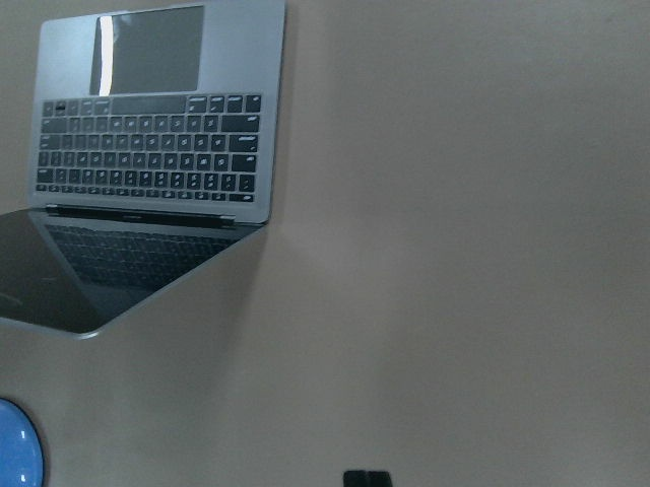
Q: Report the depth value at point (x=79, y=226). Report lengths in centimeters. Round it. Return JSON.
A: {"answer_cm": 45}
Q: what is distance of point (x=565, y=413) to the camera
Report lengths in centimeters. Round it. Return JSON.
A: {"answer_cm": 34}
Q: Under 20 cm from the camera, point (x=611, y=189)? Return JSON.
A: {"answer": false}
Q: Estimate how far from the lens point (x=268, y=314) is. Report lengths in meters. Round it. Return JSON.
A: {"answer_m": 0.43}
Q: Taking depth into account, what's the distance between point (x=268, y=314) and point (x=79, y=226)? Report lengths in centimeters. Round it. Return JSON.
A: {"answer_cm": 20}
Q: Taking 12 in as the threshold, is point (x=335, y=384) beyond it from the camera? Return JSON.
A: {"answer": true}
